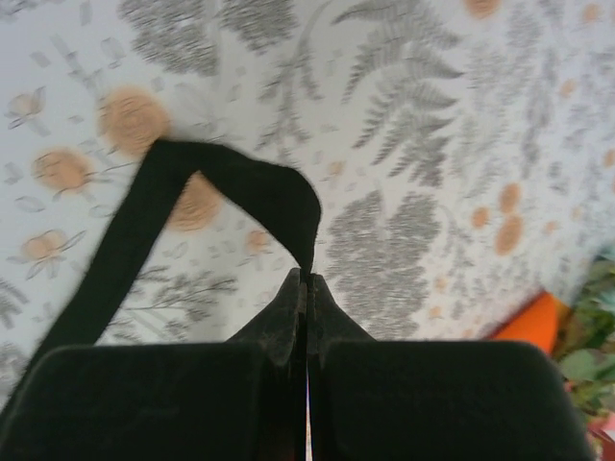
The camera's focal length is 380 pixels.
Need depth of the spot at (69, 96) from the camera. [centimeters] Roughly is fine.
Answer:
~16 centimeters
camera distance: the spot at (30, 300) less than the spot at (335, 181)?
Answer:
yes
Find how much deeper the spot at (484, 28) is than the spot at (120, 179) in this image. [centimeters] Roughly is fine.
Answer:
~8 centimeters
